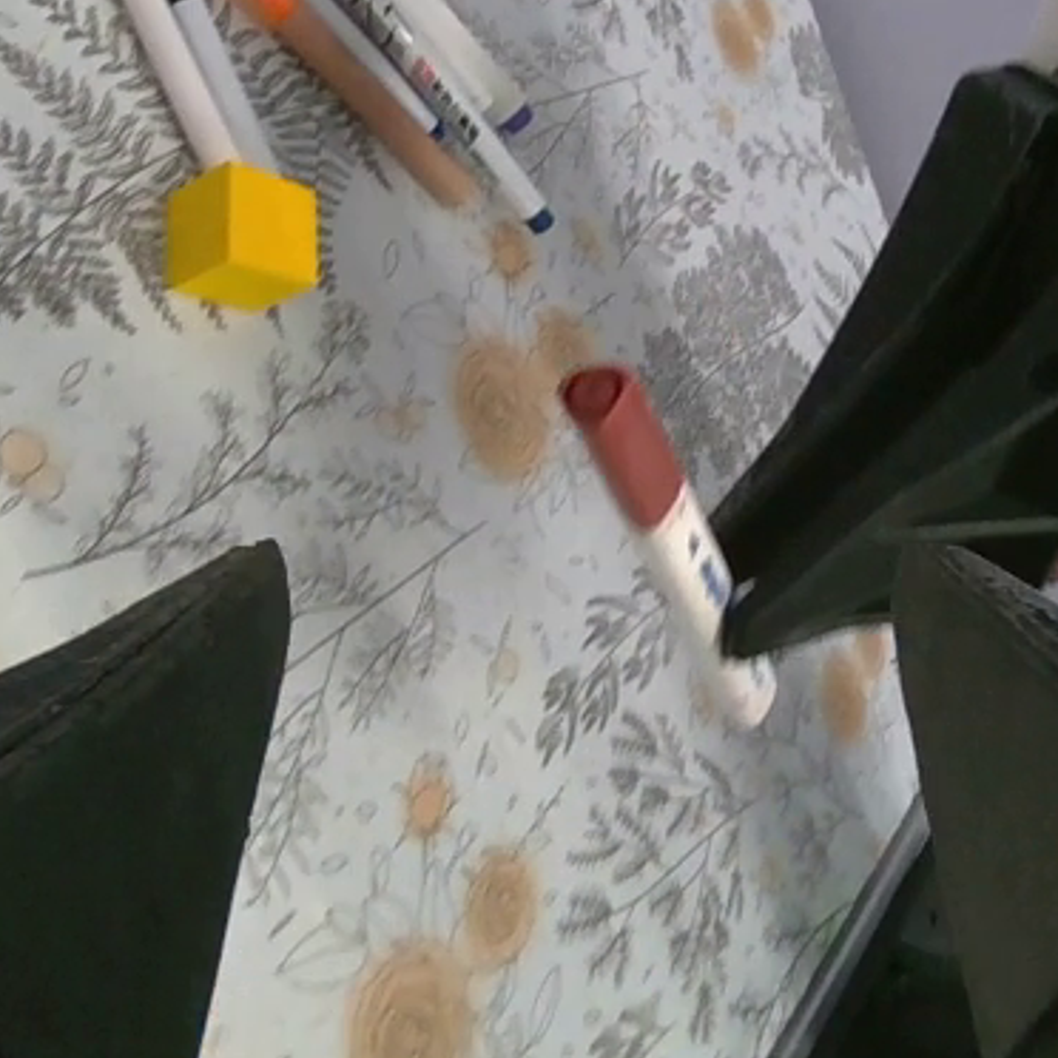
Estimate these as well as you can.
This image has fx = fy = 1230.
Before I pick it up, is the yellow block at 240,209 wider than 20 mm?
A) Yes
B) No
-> A) Yes
